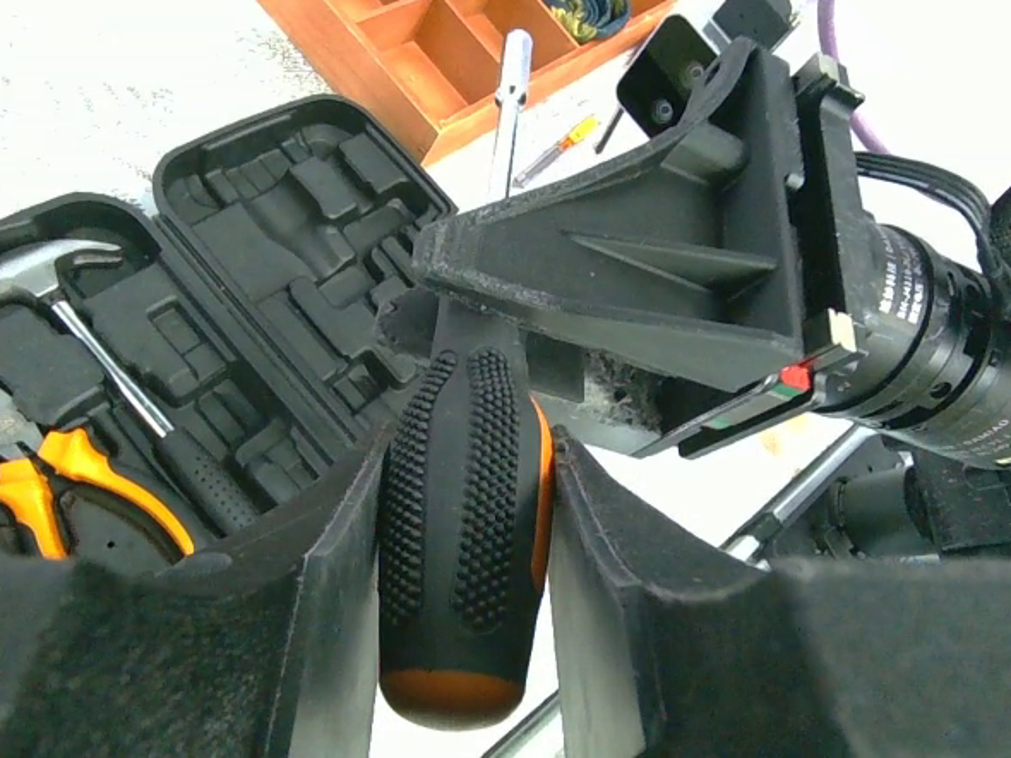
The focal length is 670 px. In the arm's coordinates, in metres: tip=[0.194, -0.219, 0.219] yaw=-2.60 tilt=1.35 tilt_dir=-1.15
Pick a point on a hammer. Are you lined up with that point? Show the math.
Hammer: pixel (23, 276)
Spot straight below the gripper: (286, 553)
Error right in the picture ≈ -0.128 m
Error up in the picture ≈ 0.107 m
Picture right, in the arm's axes = (cos(yaw), sin(yaw)) = (cos(-2.60), sin(-2.60)) = (-0.857, -0.516)
Picture up, in the arm's axes = (-sin(yaw), cos(yaw)) = (0.516, -0.857)
Move = error right * picture right + error up * picture up = -0.128 * (-0.857, -0.516) + 0.107 * (0.516, -0.857) = (0.165, -0.026) m
Target = tip + move = (0.194, -0.219) + (0.165, -0.026) = (0.359, -0.245) m
Distance to move = sqrt(0.165^2 + (-0.026)^2) = 0.167 m
Lined up (within 0.02 m)? 0.167 >= 0.02, so no
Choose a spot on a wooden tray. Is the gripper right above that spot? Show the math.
Wooden tray: pixel (406, 45)
Spot straight below the gripper: (286, 553)
Error right in the picture ≈ 0.044 m
Error up in the picture ≈ 0.361 m
Picture right, in the arm's axes = (cos(yaw), sin(yaw)) = (cos(-2.60), sin(-2.60)) = (-0.857, -0.516)
Picture up, in the arm's axes = (-sin(yaw), cos(yaw)) = (0.516, -0.857)
Move = error right * picture right + error up * picture up = 0.044 * (-0.857, -0.516) + 0.361 * (0.516, -0.857) = (0.149, -0.332) m
Target = tip + move = (0.194, -0.219) + (0.149, -0.332) = (0.343, -0.551) m
Distance to move = sqrt(0.149^2 + (-0.332)^2) = 0.364 m
Lined up (within 0.02 m)? 0.364 >= 0.02, so no
